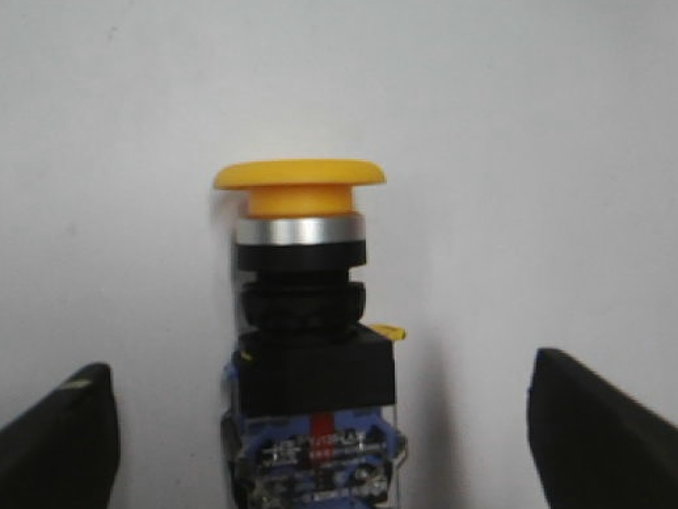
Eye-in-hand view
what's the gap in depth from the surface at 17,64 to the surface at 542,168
35 mm
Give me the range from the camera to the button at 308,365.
122 mm
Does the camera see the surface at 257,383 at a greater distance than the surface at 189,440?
no
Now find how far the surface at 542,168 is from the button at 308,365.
87 mm
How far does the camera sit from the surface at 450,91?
163 mm
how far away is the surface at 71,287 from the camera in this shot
136 mm
